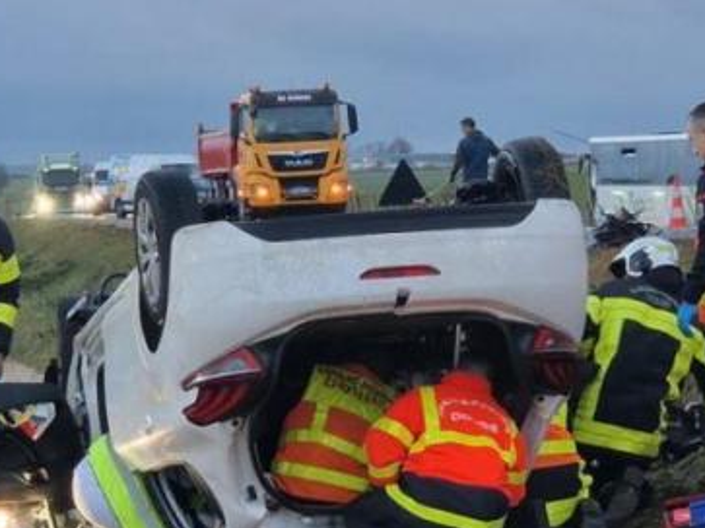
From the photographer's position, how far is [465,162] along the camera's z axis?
24.7 meters

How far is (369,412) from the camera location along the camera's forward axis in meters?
7.02

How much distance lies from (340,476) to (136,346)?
3.49 ft

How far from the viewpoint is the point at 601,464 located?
804 centimetres

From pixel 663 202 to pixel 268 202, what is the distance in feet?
23.1

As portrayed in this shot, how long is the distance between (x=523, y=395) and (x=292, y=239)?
4.18 feet

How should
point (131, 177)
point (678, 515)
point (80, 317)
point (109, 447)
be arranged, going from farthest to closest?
point (131, 177)
point (80, 317)
point (109, 447)
point (678, 515)

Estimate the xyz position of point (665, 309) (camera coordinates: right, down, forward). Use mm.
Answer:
(1456, 213, 7916)

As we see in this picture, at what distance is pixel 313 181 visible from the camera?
30.5m

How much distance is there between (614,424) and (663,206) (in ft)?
74.9

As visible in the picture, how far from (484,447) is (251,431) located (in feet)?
3.12

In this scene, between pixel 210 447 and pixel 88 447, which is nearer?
pixel 210 447

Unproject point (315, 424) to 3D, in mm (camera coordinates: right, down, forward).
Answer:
(-152, 661, 6907)

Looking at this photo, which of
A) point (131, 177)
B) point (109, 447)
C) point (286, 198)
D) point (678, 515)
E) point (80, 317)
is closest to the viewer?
point (678, 515)

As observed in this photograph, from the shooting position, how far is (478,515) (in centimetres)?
654

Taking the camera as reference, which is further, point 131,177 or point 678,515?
point 131,177

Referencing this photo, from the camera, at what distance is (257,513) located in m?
6.74

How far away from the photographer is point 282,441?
6.96 metres

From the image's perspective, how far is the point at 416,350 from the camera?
24.0 ft

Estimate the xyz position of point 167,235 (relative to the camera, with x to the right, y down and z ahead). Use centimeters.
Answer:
(-72, -11, 655)

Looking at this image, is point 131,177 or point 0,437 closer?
point 0,437

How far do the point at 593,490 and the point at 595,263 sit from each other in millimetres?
16238

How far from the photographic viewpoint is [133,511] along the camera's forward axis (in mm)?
7463
